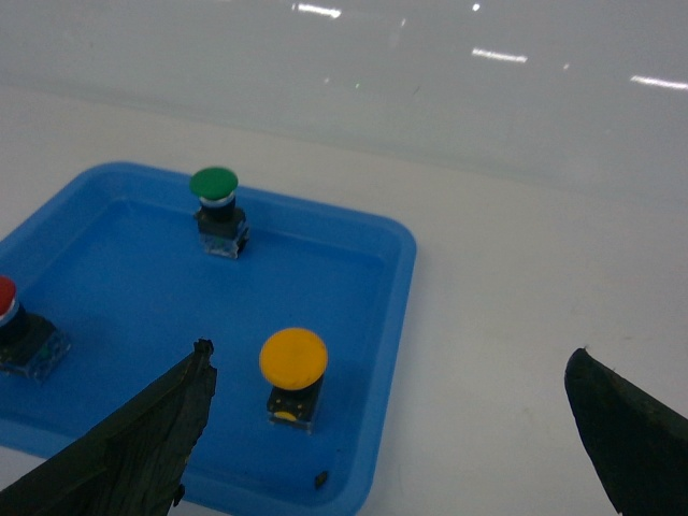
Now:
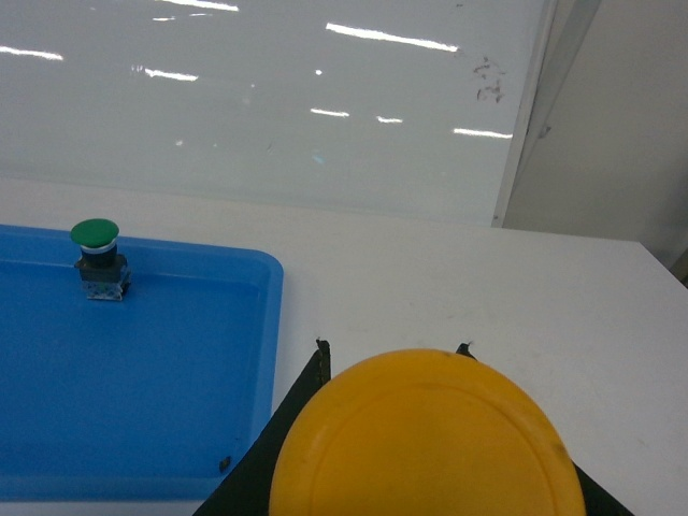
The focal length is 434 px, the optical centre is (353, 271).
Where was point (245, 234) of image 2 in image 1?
[377, 197]
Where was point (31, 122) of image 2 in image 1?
[178, 58]
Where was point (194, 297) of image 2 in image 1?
[312, 265]
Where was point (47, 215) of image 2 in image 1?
[182, 157]
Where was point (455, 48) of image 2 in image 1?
out of view
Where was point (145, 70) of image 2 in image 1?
[291, 3]
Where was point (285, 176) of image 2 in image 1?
[431, 131]
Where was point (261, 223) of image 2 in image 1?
[397, 184]
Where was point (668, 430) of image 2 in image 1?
out of view
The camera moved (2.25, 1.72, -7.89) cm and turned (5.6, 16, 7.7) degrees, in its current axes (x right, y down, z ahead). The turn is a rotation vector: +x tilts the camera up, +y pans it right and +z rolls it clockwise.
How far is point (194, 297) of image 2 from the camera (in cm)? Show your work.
In image 1: (312, 265)
Lens distortion: small
Corrected for the turn = (312, 265) rotated by (-5.6, -16, -7.7) degrees = (185, 323)
Disparity in y = 323 − 297 = 26 px
Pixels from centre = 323 − 271 = 52 px
Depth = (focal length × move down − pixels from centre × move ahead) ÷ disparity = (434 × 1.72 − 52 × (-7.89)) ÷ 26 = (746.48 − (-410.28)) ÷ 26 = 1156.76 ÷ 26 = 44.5 cm
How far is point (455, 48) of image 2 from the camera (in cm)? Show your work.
In image 1: out of view, so can't triangulate
Estimated depth ≈ 59.2 cm
